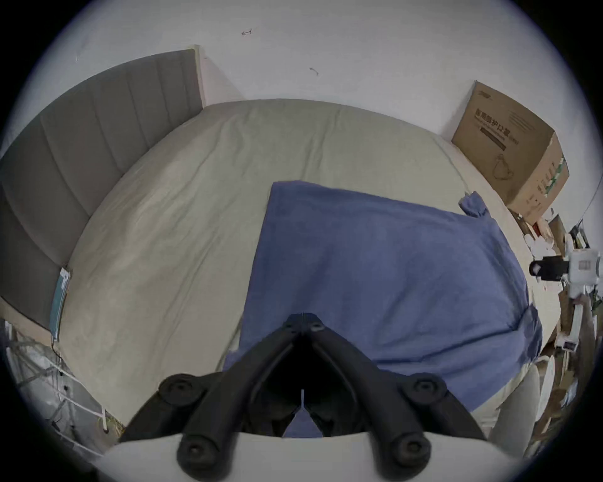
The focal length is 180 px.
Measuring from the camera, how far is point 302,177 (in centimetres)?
31.5

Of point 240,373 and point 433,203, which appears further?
point 433,203

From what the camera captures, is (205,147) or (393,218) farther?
(205,147)

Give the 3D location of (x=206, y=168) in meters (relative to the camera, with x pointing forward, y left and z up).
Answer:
(0.322, 0.201, 0.154)

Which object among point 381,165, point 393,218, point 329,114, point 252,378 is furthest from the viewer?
point 329,114

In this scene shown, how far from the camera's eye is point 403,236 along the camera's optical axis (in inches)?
10.18

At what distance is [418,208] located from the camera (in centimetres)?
30.0

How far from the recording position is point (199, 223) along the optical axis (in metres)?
0.242

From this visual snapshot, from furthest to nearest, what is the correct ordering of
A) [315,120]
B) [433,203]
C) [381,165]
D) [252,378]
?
[315,120] > [381,165] > [433,203] > [252,378]

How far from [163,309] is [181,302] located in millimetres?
29

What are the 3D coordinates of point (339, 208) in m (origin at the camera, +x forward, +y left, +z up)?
(0.276, -0.059, 0.053)

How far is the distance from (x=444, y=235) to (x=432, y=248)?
0.056 metres

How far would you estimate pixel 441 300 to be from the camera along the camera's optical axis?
0.198 meters

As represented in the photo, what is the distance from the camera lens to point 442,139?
69.0 cm

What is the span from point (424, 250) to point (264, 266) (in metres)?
0.248

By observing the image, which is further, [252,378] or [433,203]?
[433,203]

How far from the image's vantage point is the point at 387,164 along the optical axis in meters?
0.378

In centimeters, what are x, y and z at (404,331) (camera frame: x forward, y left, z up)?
(17.5, -12.4, -10.8)

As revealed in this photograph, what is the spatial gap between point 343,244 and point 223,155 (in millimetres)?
332

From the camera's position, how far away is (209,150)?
14.49 inches

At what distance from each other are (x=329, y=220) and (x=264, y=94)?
0.876 meters

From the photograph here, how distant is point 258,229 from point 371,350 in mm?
208

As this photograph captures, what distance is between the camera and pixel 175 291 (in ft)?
0.594
